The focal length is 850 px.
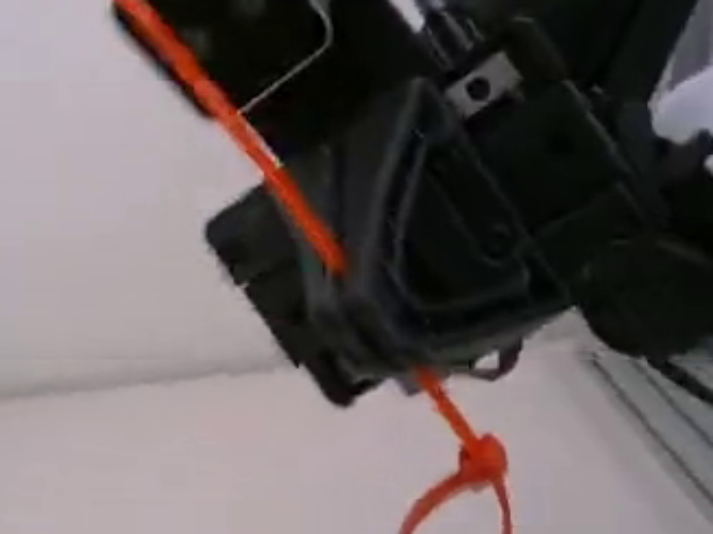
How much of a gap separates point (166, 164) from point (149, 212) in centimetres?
5.4

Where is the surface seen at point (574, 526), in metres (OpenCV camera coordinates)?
(0.166, 0.199, 0.652)

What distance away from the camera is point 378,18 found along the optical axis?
22.6 centimetres

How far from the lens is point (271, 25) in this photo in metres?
0.214

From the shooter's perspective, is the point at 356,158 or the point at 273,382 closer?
the point at 356,158

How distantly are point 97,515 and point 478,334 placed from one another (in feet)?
1.974

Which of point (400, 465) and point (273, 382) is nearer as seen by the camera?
point (400, 465)

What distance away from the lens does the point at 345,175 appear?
187 millimetres

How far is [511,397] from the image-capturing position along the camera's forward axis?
843 millimetres

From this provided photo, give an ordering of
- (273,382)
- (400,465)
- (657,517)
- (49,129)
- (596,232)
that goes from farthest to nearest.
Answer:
(273,382) → (49,129) → (400,465) → (657,517) → (596,232)

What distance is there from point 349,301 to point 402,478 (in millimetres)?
605

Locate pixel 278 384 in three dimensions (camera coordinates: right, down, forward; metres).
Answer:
(-0.084, 0.125, 0.897)

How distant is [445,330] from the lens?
6.61 inches

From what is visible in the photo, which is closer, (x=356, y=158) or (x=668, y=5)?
(x=356, y=158)

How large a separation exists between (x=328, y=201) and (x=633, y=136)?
0.133 metres

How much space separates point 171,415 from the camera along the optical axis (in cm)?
84.6

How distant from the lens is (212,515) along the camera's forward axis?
27.01 inches

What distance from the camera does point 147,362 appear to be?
92.3cm

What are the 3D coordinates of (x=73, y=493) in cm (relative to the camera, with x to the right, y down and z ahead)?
(-24.8, 19.9, 72.7)

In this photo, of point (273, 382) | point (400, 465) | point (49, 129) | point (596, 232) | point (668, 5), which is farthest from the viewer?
point (273, 382)

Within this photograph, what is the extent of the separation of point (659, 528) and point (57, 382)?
0.625 m

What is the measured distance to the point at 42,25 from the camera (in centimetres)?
78.8
